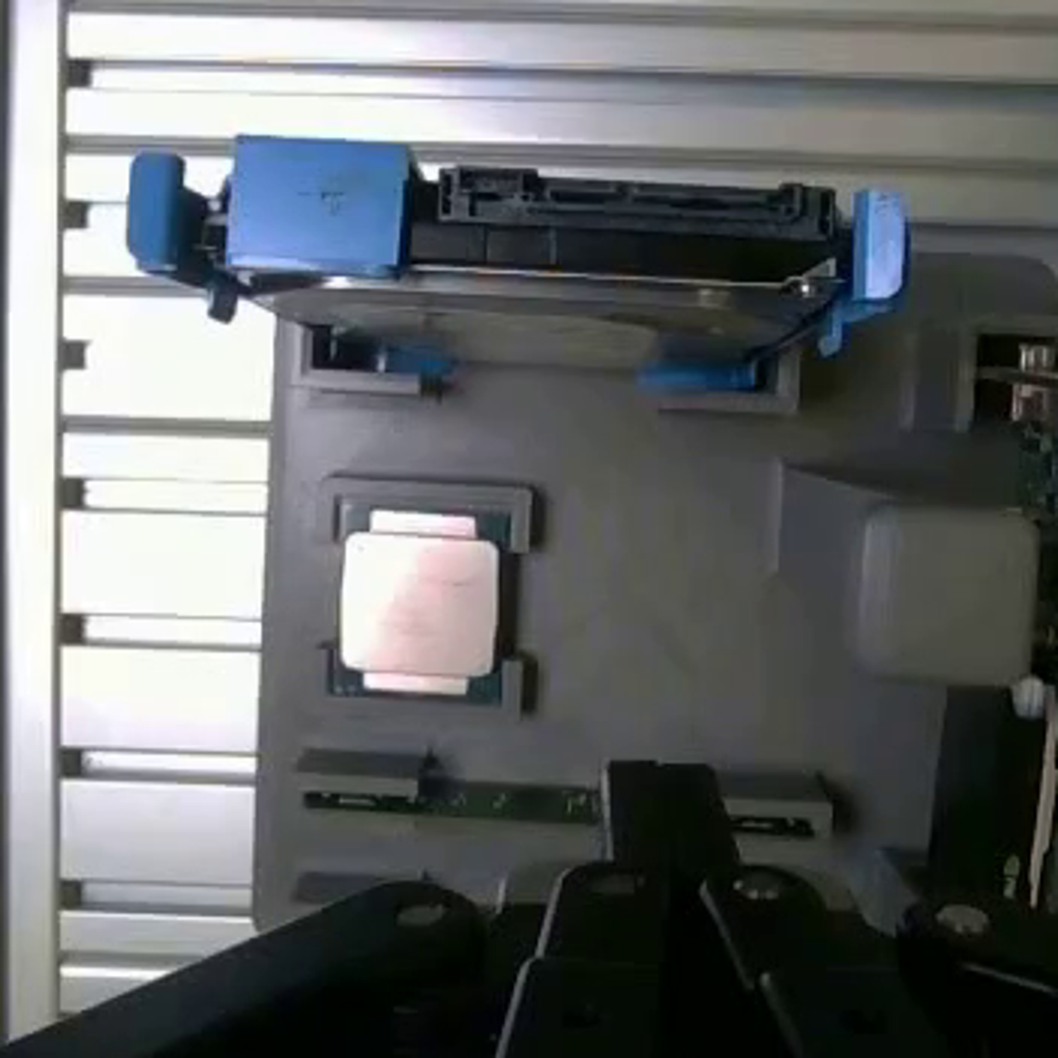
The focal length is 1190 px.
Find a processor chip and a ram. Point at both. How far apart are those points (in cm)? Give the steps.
Processor chip: at (419, 608), depth ≈ 31.9 cm
Ram: at (506, 795), depth ≈ 33.2 cm
Gap in the image plane ≈ 5.9 cm
Depth gap = 33.2 - 31.9 = 1.3 cm
Total distance = √(gap in the image plane² + depth gap²) = √(5.9² + 1.3²) = 6.0 cm
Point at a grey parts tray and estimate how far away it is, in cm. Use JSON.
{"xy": [683, 551], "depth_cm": 33.0}
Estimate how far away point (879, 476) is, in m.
0.328
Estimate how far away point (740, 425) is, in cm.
32.8
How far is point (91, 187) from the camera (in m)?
0.338
